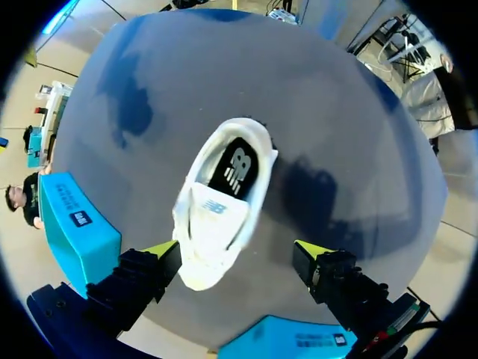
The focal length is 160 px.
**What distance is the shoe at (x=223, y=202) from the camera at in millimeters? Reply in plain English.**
It's 163 mm away.

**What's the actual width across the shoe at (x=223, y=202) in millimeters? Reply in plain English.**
Looks like 92 mm.

